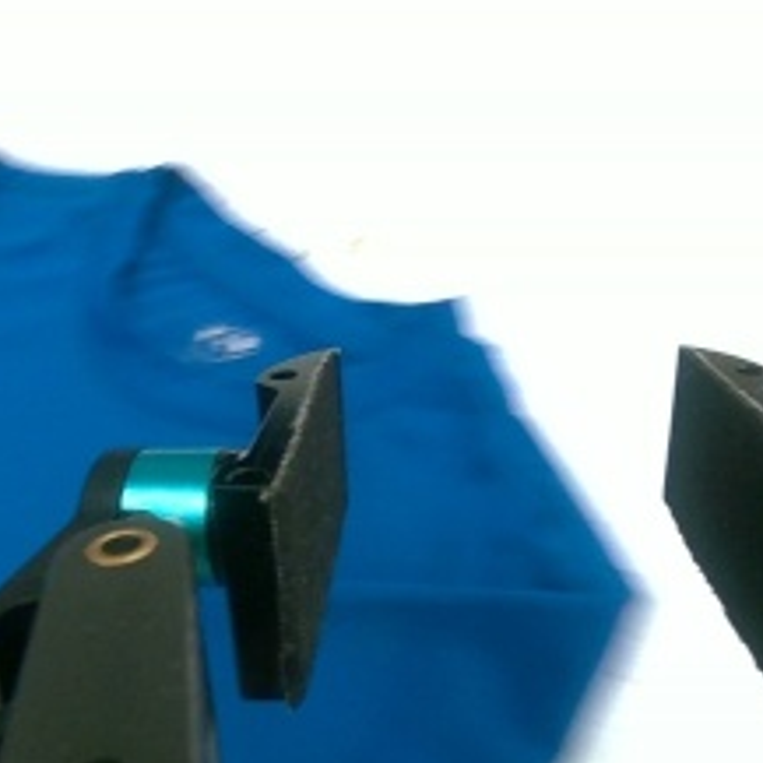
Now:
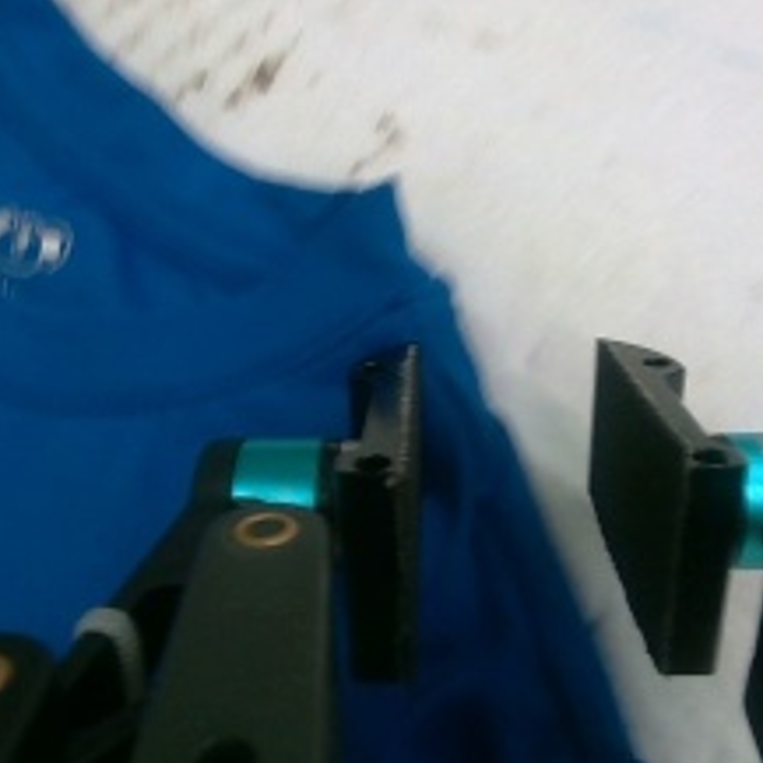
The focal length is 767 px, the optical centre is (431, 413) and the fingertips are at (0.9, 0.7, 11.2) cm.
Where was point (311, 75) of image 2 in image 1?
[387, 241]
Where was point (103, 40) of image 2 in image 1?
[246, 226]
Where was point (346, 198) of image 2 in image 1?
[423, 308]
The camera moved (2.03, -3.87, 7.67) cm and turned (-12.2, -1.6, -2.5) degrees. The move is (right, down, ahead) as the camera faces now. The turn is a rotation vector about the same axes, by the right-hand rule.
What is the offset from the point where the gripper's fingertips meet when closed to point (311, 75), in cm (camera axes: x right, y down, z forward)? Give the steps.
Same point in image 1: (387, 241)
Lens distortion: small
Without the rotation = (387, 241) rotated by (12.2, 1.6, 2.5) degrees = (418, 57)
Parallax in x = 418 - 311 = 107 px
Pixels from centre = 418 - 431 = -13 px
Depth = (focal length · move right - pixels from centre · move ahead) / parallax = (767 · 2.03 - (-13) · 7.67) / 107 = (1557.01 - (-99.71)) / 107 = 1656.72 / 107 = 15.5 cm
Right of the camera = (x - centre x) · depth / focal length = (311 - 431) · 15.5 / 767 = -2.4 cm
Down from the camera = (y - centre y) · depth / focal length = (75 - 413) · 15.5 / 767 = -6.8 cm
Offset = (right, down, depth) - fingertips = (-2.4, -6.8, 15.5) - (0.9, 0.7, 11.2) = (-3.3, -7.5, 4.3) cm
Is that point where the fingertips would close? no
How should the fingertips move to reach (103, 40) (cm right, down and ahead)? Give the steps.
Same point in image 1: (246, 226)
Lens distortion: small
Without the rotation = (246, 226) rotated by (12.2, 1.6, 2.5) degrees = (267, 34)
Parallax in x = 267 - 103 = 164 px
Pixels from centre = 267 - 431 = -164 px
Depth = (focal length · move right - pixels from centre · move ahead) / parallax = (767 · 2.03 - (-164) · 7.67) / 164 = (1557.01 - (-1257.88)) / 164 = 2814.89 / 164 = 17.2 cm
Right of the camera = (x - centre x) · depth / focal length = (103 - 431) · 17.2 / 767 = -7.4 cm
Down from the camera = (y - centre y) · depth / focal length = (40 - 413) · 17.2 / 767 = -8.4 cm
Offset = (right, down, depth) - fingertips = (-7.4, -8.4, 17.2) - (0.9, 0.7, 11.2) = (-8.3, -9.1, 6.0) cm
Is that point where the fingertips would close? no
